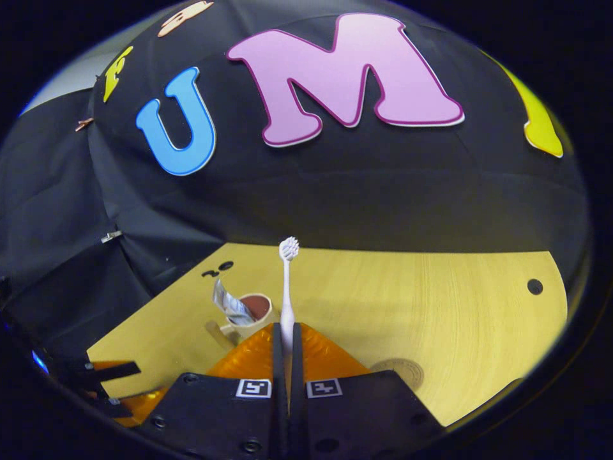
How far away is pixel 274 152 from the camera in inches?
15.05

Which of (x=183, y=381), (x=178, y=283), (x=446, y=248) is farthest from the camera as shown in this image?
(x=178, y=283)

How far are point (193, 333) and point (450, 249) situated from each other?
0.627 m

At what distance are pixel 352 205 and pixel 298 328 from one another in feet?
1.135

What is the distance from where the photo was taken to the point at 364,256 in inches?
19.92

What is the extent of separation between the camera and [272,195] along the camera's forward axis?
0.474 meters

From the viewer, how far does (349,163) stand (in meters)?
0.356

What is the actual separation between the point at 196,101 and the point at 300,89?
240 millimetres

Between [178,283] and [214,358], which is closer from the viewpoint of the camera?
[214,358]

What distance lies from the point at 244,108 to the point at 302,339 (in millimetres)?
426

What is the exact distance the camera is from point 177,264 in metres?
0.762

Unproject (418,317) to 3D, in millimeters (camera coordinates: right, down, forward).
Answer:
(205, 170, 294)

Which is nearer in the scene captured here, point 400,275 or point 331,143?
point 331,143

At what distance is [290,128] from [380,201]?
0.234 metres

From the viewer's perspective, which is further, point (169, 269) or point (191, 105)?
point (169, 269)

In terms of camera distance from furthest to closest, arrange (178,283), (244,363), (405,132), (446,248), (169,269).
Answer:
1. (169,269)
2. (178,283)
3. (446,248)
4. (405,132)
5. (244,363)

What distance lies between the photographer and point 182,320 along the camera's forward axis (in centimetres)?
39.0

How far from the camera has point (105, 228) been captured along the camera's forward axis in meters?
0.602

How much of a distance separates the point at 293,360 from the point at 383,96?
0.380 metres

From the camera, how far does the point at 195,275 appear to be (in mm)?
579

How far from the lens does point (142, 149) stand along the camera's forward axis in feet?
1.512

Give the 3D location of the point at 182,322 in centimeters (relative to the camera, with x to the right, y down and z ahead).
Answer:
(-29.4, 25.7, 38.5)

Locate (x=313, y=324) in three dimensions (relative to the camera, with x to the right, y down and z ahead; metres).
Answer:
(0.019, 0.197, 0.345)
